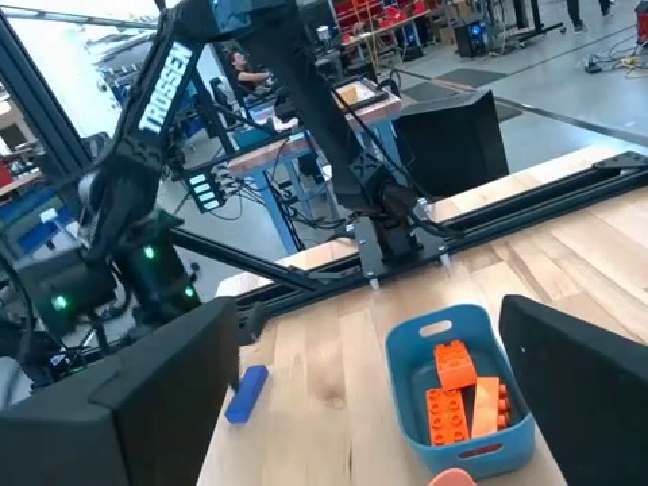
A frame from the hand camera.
Prompt: In a sideways sweep starting at the far left edge of the camera view, does the gripper line up with the blue block @ (242, 405) after or before its current spot?
A. before B. after
Response: A. before

Prompt: Scanning sideways across the image, starting from which edge, left or right, would the blue tray @ (493, 454) turn up sooner?
A. right B. left
Response: A. right

Prompt: If only the gripper can be moved, which way, right or left, should it go in the camera image to line up with the blue block @ (242, 405)?
A. right B. left
Response: B. left

